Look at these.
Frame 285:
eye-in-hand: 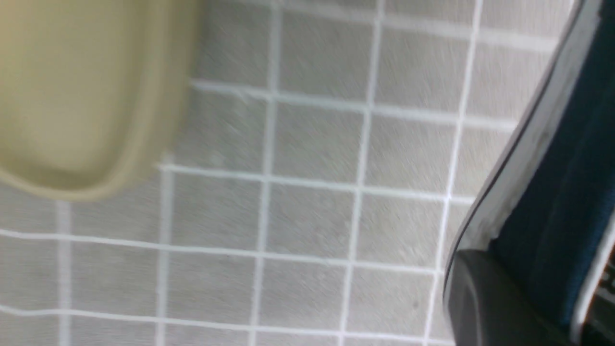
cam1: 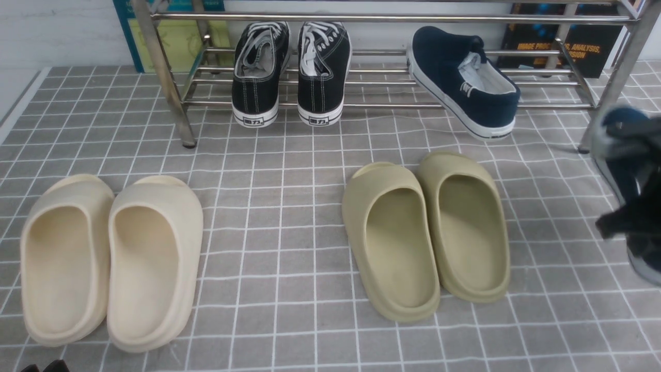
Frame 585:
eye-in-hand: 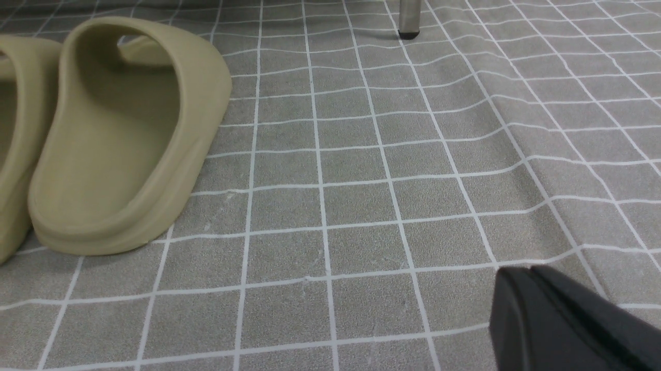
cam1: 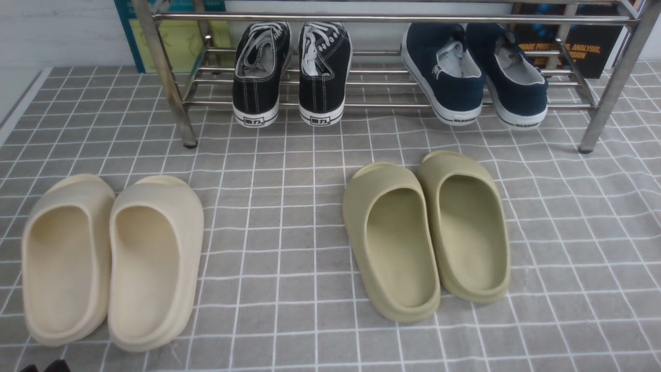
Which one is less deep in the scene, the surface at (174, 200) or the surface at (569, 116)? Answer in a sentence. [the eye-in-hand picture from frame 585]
In the depth comparison of the surface at (174, 200) and the surface at (569, 116), the closer one is the surface at (174, 200).
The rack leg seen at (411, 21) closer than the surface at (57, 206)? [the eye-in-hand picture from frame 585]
no
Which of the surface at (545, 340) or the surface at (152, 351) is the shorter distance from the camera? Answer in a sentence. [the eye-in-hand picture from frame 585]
Looking at the surface at (545, 340) and the surface at (152, 351), the camera sits closer to the surface at (545, 340).
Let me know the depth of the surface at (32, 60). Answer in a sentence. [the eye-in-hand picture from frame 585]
The surface at (32, 60) sits 0.332 m from the camera.
